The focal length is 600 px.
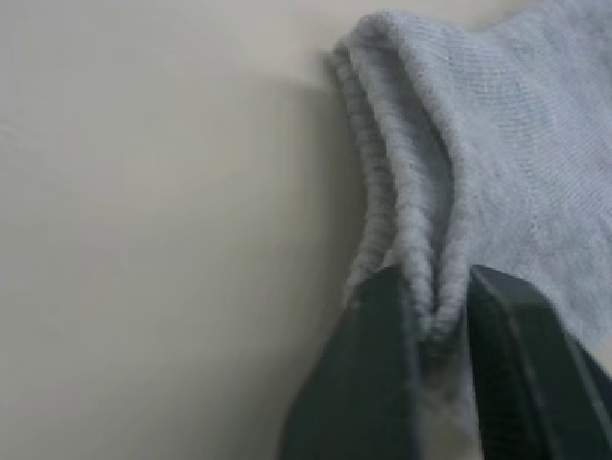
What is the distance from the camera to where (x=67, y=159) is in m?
0.09

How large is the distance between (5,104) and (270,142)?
0.139 ft

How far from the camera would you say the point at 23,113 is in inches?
3.67

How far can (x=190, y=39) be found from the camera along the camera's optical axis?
0.364 ft

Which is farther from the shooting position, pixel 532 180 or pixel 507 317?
pixel 532 180

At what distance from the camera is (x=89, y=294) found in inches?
3.53

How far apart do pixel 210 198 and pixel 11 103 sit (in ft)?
0.11

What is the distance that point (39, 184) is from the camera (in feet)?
0.30

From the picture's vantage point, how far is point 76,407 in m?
0.08

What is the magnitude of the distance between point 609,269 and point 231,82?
0.10m

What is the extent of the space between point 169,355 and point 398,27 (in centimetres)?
7.2

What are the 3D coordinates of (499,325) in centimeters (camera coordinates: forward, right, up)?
(7.2, 2.4, -1.2)

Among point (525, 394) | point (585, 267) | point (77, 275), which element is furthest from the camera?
point (585, 267)

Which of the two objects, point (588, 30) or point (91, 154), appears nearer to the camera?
point (91, 154)

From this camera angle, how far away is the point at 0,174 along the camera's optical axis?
8.9cm

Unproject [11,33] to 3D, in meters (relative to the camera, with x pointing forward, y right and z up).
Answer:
(0.096, -0.045, 0.030)

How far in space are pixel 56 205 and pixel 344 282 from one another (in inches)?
1.91

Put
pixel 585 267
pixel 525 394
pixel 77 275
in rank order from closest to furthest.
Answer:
pixel 525 394
pixel 77 275
pixel 585 267

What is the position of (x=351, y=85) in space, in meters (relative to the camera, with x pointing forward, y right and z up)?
(0.120, 0.009, 0.029)

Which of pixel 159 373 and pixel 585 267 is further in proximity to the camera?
pixel 585 267

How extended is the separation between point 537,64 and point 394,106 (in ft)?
0.20

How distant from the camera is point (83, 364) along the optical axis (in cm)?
8.6

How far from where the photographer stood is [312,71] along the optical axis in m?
0.12
